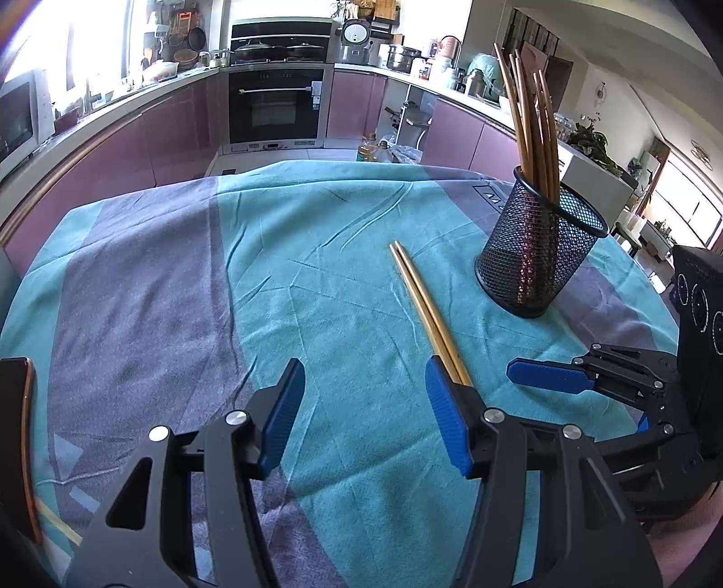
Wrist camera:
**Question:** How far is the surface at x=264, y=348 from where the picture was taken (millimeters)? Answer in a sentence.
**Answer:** The distance between the lens and the surface at x=264, y=348 is 151 millimeters.

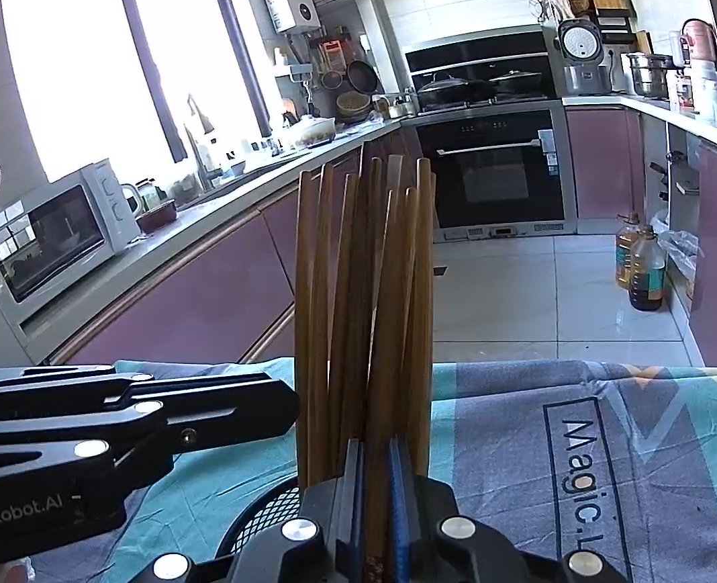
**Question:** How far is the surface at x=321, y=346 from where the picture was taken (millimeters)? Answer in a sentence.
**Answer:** The distance between the lens and the surface at x=321, y=346 is 145 millimeters.

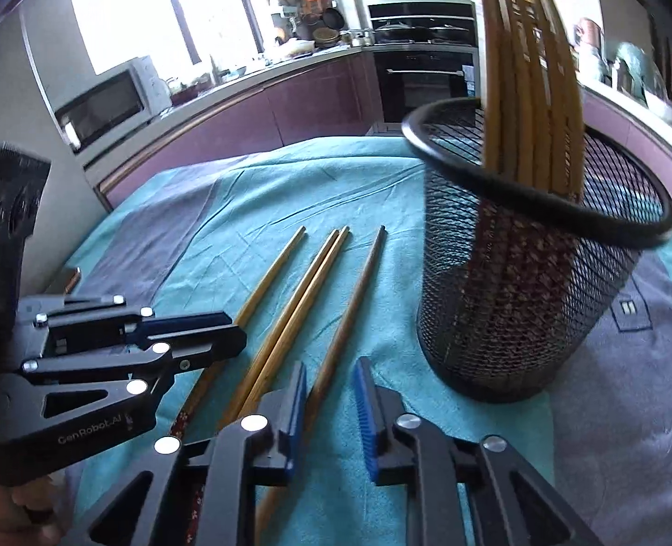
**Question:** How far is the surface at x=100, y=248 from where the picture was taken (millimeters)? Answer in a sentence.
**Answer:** The distance between the lens and the surface at x=100, y=248 is 283 millimeters.

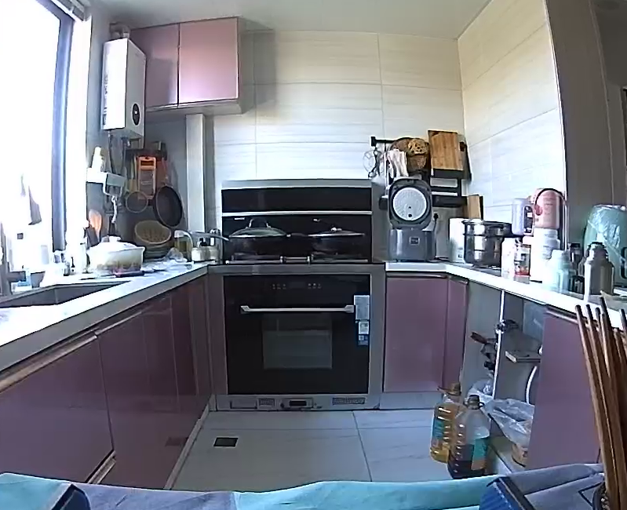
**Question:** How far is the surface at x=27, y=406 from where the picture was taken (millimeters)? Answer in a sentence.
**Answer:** The distance between the lens and the surface at x=27, y=406 is 687 millimeters.

